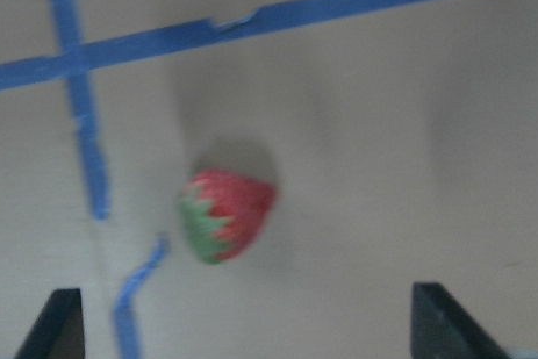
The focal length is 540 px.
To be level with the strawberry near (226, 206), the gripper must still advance 0.022 metres.
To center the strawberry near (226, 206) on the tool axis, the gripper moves 0.005 metres to the left and 0.022 metres up.
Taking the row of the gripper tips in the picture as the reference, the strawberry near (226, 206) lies above it.
